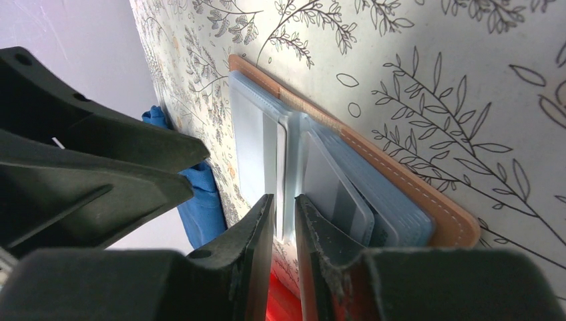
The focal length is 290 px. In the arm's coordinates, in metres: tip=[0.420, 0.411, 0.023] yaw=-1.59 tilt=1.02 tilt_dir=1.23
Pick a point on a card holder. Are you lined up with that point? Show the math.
Card holder: pixel (456, 232)
Going straight down, the gripper lands at: (292, 195)
Gap right in the image ≈ 0.073 m
Gap up in the image ≈ 0.034 m, after correcting for the viewing angle (in raw pixels, the point is below the landing spot)
Image right, in the arm's axes = (cos(yaw), sin(yaw)) = (cos(-1.59), sin(-1.59)) = (-0.019, -1.000)
Image up, in the arm's axes = (-sin(yaw), cos(yaw)) = (1.000, -0.019)
Move = gap right × image right + gap up × image up = 0.073 × (-0.019, -1.000) + 0.034 × (1.000, -0.019) = (0.033, -0.074) m
New position = tip + move = (0.420, 0.411) + (0.033, -0.074) = (0.453, 0.337) m
Length of the move = √(0.033² + (-0.074)²) = 0.081 m
Lined up (within 0.02 m)? 0.081 ≥ 0.02, so no
